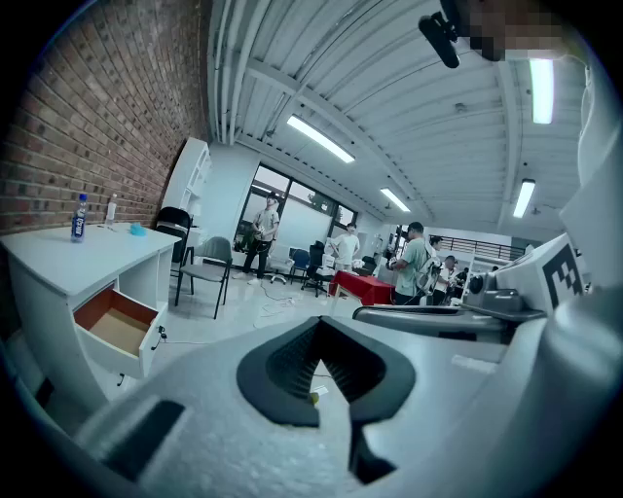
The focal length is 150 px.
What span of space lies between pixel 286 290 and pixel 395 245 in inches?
160.40

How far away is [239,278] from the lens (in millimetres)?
2540

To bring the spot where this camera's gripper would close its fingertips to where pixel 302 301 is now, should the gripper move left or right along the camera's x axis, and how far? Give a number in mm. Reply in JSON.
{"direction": "left", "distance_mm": 276}

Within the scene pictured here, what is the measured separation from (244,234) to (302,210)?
161.5 cm

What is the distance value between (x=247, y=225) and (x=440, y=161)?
404.8 centimetres

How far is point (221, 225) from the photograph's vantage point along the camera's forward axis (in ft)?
8.881

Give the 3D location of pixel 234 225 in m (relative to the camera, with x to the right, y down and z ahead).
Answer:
(-1.782, -0.422, 2.869)

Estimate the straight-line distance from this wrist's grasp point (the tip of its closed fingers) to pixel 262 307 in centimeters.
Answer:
204.1

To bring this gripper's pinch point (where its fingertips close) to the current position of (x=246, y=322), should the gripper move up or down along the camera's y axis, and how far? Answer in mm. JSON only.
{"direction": "down", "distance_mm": 795}

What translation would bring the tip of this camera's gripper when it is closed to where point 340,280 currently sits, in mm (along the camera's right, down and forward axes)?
(292, 424, 1800)

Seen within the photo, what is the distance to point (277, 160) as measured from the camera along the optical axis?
308.1 cm

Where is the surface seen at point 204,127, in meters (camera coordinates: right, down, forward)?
(-1.839, -1.915, 1.653)

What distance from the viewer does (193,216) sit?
5.754ft

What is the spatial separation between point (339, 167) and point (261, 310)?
325.7 centimetres

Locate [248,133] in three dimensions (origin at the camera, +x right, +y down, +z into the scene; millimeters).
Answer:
(-1509, -2439, 2585)

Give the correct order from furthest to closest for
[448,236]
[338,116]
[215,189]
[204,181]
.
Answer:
[448,236], [215,189], [204,181], [338,116]

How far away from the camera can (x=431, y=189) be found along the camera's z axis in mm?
2631

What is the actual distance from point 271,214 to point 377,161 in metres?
2.135

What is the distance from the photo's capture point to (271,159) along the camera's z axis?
304.8 centimetres

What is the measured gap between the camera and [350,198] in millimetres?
4289

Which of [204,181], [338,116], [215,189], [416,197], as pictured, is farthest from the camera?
[416,197]

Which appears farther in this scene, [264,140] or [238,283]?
[264,140]

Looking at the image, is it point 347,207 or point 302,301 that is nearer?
point 302,301

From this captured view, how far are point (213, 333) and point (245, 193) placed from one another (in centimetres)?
276.1

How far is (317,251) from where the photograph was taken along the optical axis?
328.5cm

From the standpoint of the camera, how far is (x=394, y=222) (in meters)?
4.523
